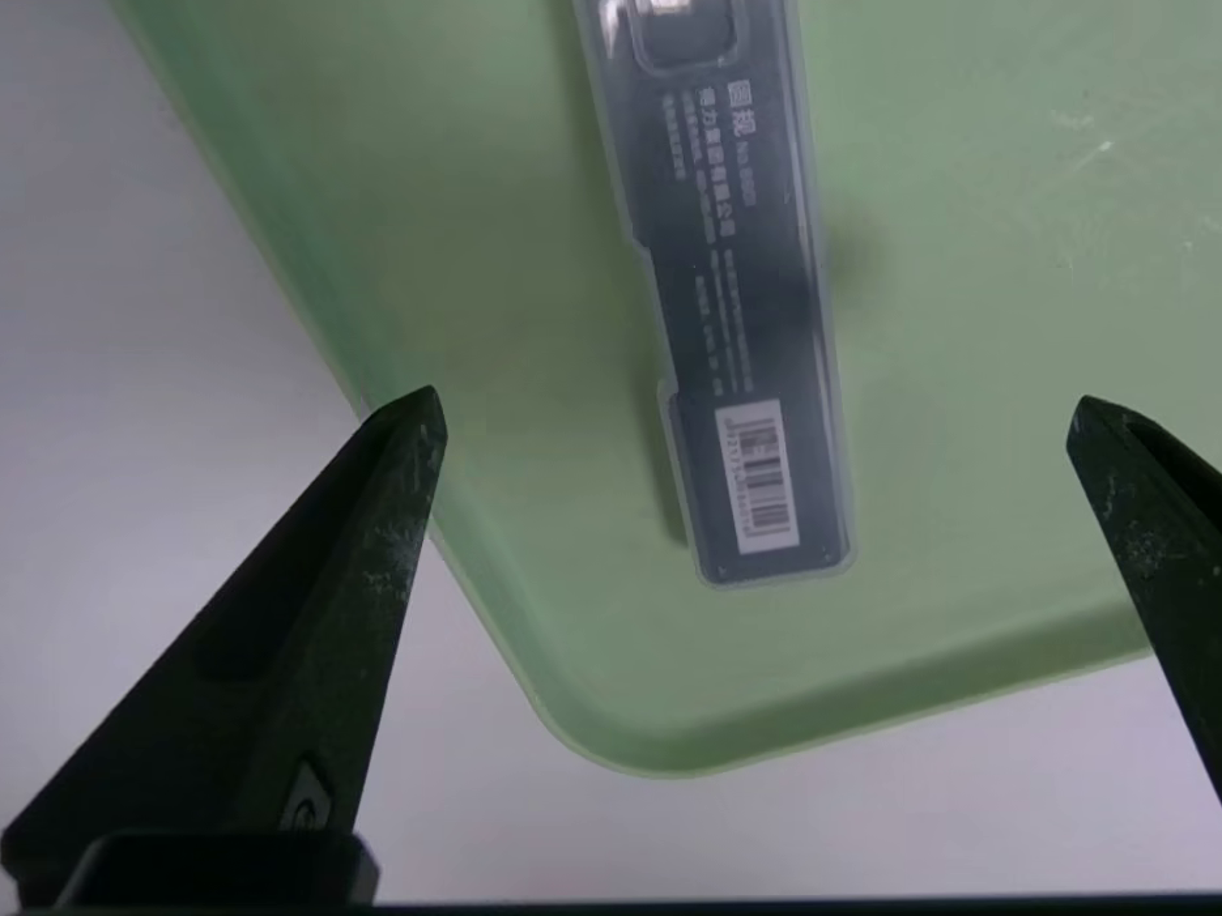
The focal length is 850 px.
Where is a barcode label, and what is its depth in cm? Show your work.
Location: (750, 424)
Edge pixels: (726, 482), (788, 472)
Size in the image = √((788 − 726)² + (482 − 472)²) = 63 px
Physical size ≈ 1.3 cm
Depth = focal length × physical size / size in the image = 850 × 1.3 / 63 = 17.5 cm
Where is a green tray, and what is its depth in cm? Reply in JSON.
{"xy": [1174, 179], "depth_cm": 16.1}
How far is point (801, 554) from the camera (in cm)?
18.2
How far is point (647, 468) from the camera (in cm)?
18.9
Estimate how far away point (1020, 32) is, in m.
0.151
